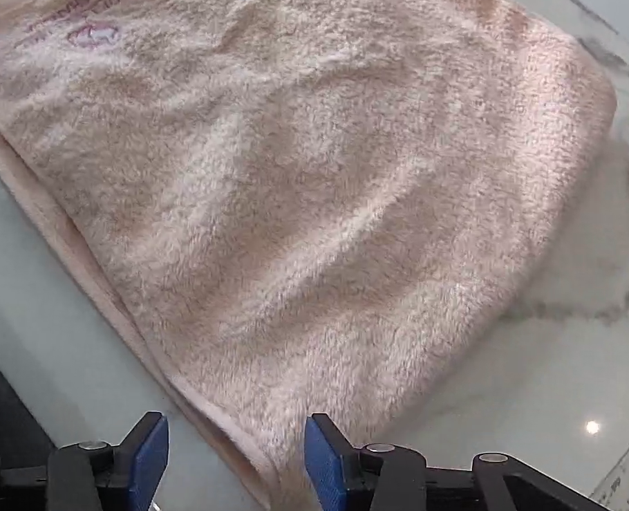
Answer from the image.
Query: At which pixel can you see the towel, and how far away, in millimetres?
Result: column 294, row 168, 244 mm
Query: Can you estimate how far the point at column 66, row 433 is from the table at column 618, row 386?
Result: 276 mm
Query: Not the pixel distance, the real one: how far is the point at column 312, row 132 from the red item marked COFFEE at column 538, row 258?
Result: No red item marked COFFEE in view, so I can't say.
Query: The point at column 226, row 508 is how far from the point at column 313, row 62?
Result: 232 mm
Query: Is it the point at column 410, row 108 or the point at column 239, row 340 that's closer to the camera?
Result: the point at column 239, row 340
